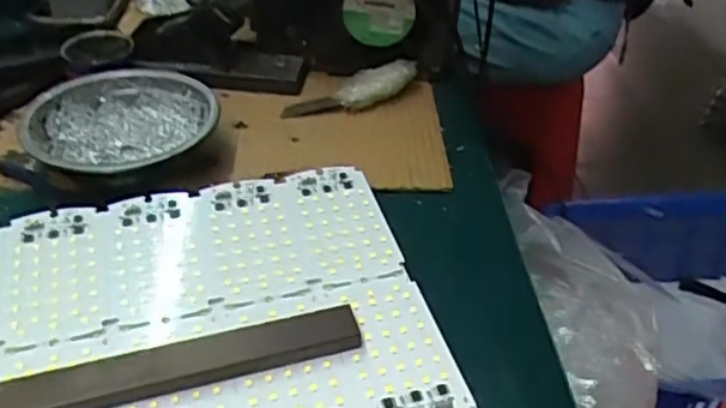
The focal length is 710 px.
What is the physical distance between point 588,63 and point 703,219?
361mm

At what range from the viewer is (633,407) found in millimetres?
626

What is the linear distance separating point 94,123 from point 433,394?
1.073 ft

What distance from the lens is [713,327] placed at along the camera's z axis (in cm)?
126.2

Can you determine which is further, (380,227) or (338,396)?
(380,227)

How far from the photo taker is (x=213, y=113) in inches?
19.43

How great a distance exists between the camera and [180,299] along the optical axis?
1.142 ft

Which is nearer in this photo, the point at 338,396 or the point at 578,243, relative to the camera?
the point at 338,396

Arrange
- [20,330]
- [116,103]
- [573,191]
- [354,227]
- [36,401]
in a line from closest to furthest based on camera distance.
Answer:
[36,401] → [20,330] → [354,227] → [116,103] → [573,191]

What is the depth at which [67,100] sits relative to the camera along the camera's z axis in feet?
1.628

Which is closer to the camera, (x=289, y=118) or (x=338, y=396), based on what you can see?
(x=338, y=396)

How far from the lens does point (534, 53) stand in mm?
1190

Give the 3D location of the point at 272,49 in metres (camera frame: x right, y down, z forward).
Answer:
(-0.079, -0.134, 0.615)

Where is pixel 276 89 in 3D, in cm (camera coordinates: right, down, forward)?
(-7.1, -9.4, 57.8)

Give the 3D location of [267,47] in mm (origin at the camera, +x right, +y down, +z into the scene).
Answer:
(-83, -136, 615)

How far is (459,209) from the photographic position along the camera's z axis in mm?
475

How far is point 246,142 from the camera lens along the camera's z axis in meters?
0.523

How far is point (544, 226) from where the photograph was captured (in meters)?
0.704

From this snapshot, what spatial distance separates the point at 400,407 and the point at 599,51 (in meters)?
1.225

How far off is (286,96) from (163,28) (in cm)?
12.4

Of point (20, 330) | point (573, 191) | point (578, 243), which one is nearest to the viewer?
point (20, 330)

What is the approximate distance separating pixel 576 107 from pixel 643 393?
968mm

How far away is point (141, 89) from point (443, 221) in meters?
0.243
